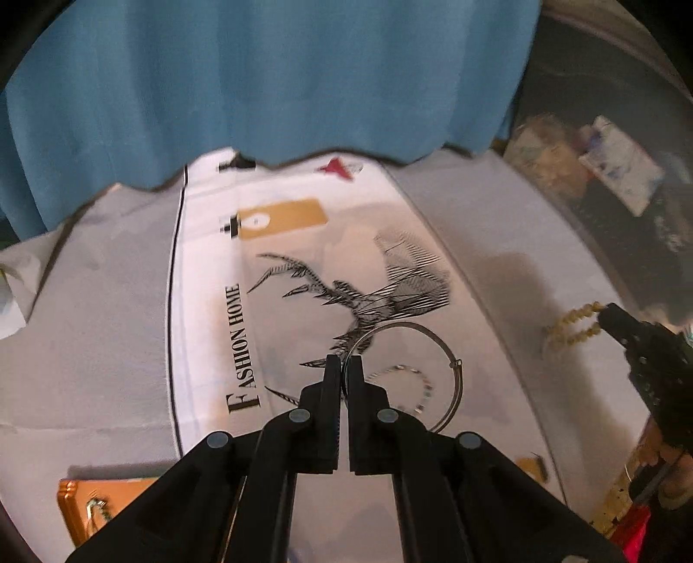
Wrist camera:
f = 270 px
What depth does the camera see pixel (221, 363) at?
8.4 inches
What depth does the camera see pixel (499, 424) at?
7.7 inches
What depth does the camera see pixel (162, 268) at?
10.3 inches
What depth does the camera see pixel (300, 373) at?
8.5 inches
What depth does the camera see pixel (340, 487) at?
6.5 inches
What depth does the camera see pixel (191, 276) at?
10.2 inches
